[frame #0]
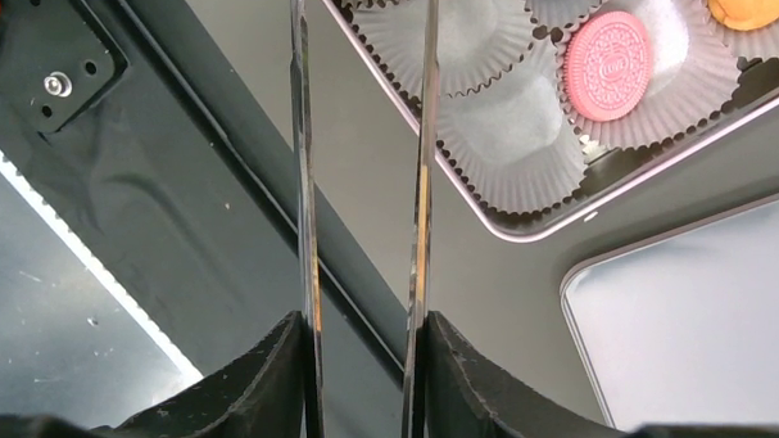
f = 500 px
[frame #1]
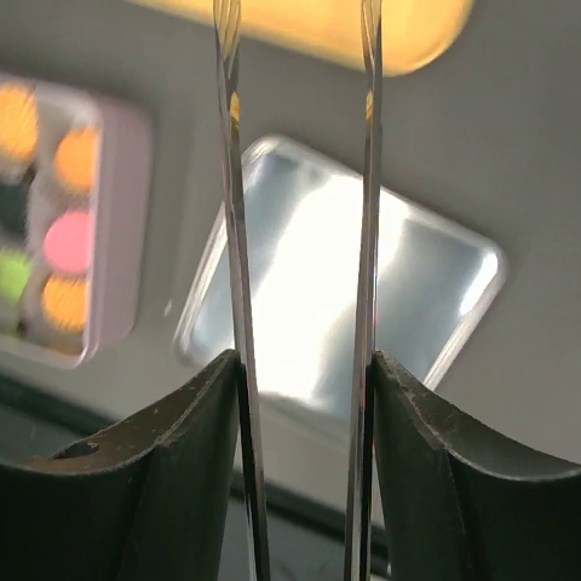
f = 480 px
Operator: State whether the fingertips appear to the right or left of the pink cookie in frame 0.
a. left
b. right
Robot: a
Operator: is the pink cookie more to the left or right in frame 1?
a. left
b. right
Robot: a
